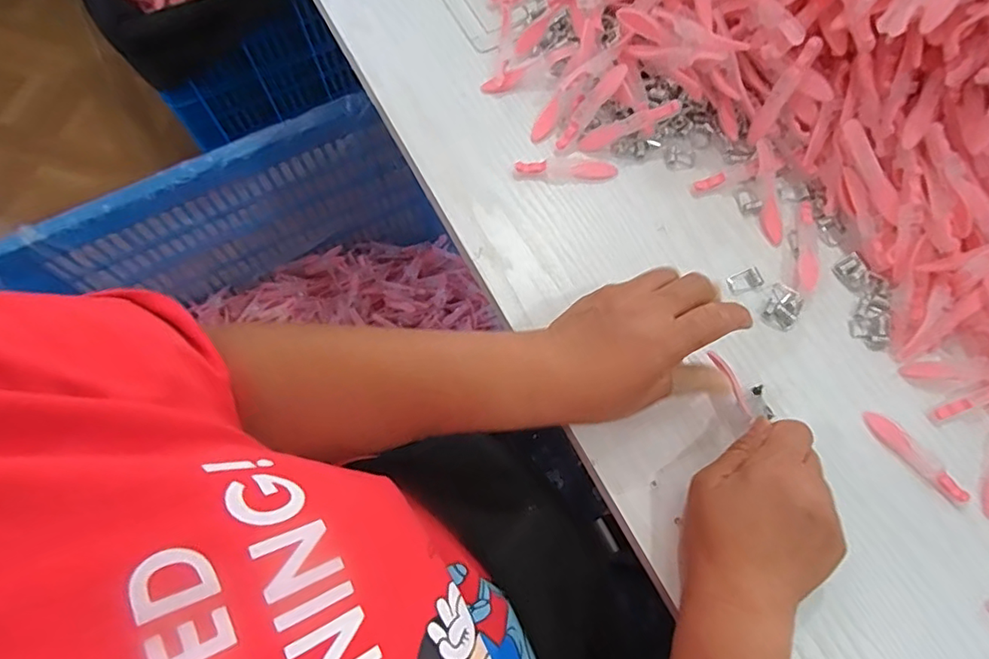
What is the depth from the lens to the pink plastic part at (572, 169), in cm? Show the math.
Edge pixels: (514, 165), (617, 172)
Real size parallel to the image plane ≈ 8.1 cm
Apparent size = √((617 - 514)² + (172 - 165)²) = 103 px
Focal length ≈ 570 px
Depth = focal length · real size / apparent size = 570 · 8.1 / 103 = 44.8 cm
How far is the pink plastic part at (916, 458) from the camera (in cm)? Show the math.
Edge pixels: (865, 411), (966, 503)
Real size parallel to the image plane ≈ 9.1 cm
Apparent size = √((966 - 865)² + (503 - 411)²) = 137 px
Depth = focal length · real size / apparent size = 570 · 9.1 / 137 = 37.9 cm
